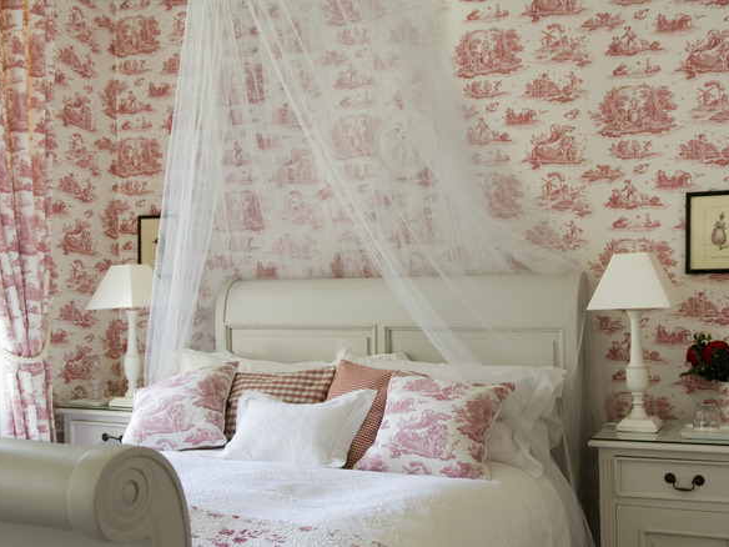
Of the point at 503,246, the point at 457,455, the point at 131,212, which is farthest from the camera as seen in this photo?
the point at 131,212

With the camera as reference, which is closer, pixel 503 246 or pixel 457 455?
pixel 457 455

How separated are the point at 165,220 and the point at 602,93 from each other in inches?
74.9

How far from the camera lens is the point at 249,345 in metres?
4.25

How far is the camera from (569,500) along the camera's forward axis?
3.27 m

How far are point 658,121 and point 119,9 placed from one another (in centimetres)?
287

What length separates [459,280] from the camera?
340cm

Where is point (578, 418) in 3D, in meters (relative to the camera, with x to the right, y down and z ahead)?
(0.86, 0.58, 3.57)

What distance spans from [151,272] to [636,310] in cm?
229

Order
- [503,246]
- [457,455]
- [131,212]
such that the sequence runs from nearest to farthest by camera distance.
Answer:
[457,455]
[503,246]
[131,212]

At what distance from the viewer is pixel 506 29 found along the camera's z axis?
3982 millimetres

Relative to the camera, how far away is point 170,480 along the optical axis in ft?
5.40

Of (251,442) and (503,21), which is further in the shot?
(503,21)

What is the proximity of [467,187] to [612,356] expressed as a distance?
101cm

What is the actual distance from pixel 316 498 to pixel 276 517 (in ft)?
0.86

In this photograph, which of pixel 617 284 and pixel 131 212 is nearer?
pixel 617 284

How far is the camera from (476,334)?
3.46 m

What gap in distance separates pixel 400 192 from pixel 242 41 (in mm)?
820

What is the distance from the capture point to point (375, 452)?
10.3ft

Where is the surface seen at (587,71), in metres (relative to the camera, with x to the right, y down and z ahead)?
(0.96, -0.87, 3.84)

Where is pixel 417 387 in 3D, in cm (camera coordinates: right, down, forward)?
(19, 42, 327)

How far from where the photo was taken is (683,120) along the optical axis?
3.69 meters

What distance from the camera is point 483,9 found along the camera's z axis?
4025mm
